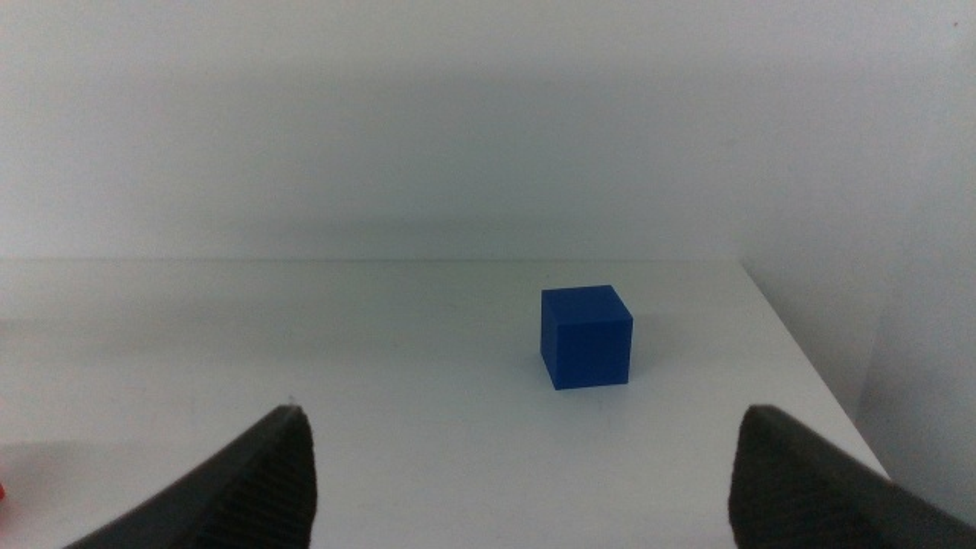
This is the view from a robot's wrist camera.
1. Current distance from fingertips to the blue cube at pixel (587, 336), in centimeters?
around 32.7 cm
